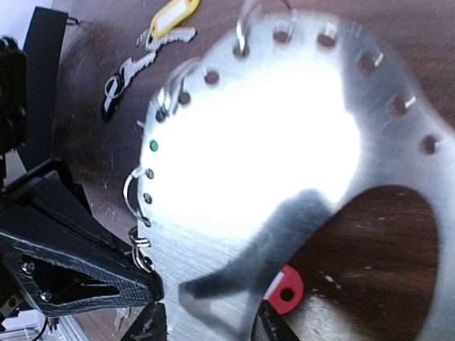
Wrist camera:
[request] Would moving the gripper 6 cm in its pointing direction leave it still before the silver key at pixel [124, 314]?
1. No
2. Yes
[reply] 2
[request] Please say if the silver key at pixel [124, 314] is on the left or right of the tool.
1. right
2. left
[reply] 2
